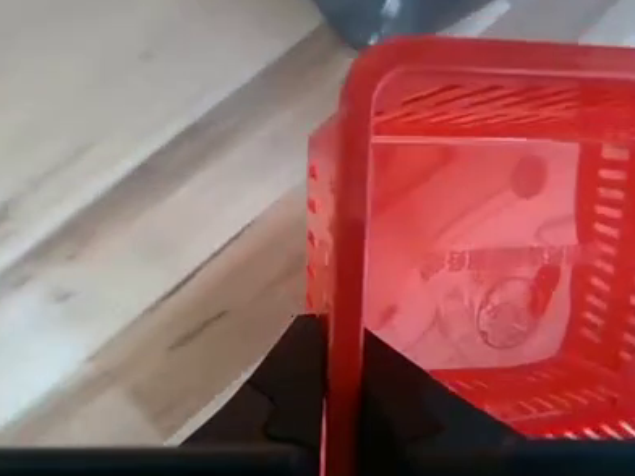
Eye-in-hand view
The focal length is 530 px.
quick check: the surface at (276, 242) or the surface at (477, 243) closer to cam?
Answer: The surface at (477, 243)
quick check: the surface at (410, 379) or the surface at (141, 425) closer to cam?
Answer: The surface at (410, 379)
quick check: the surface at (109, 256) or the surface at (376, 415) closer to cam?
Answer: The surface at (376, 415)
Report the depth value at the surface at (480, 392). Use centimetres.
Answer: 18.1 cm
